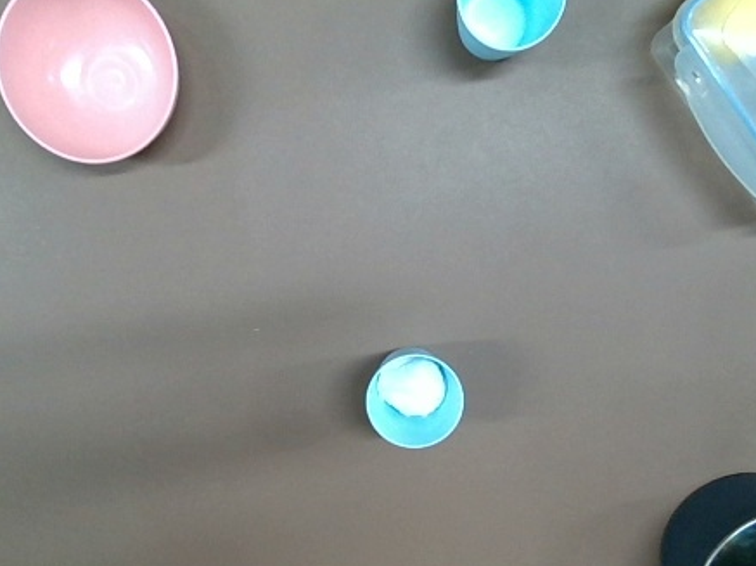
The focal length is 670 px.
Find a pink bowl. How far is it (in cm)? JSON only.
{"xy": [83, 49], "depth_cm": 52.0}
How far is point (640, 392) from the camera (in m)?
0.603
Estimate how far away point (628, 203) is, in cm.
56.4
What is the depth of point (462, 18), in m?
0.487
